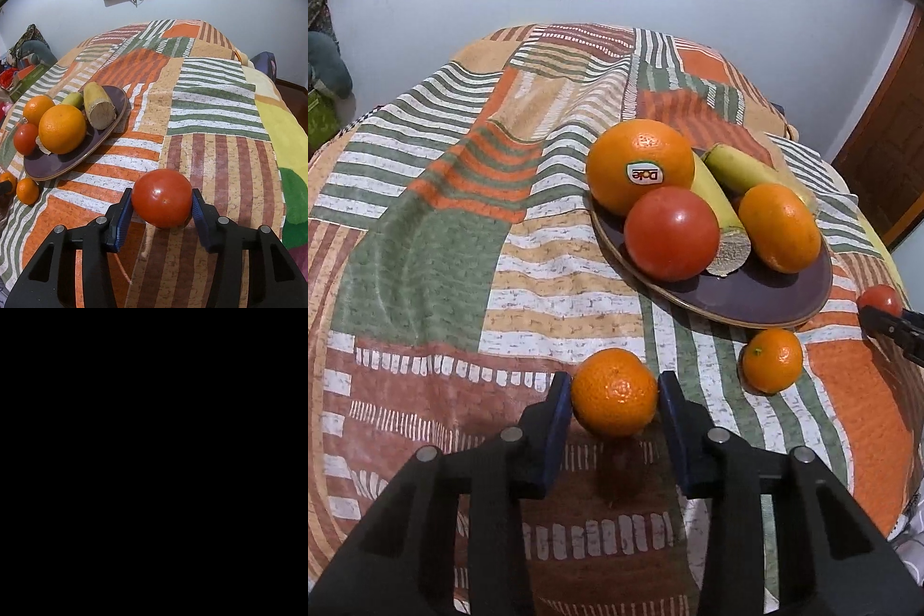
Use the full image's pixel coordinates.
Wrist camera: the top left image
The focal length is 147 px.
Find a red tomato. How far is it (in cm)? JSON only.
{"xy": [162, 197], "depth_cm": 8.7}
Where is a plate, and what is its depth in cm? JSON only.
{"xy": [46, 166], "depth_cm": 15.2}
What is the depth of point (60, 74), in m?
0.345
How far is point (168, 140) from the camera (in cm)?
15.8
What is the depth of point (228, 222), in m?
0.071
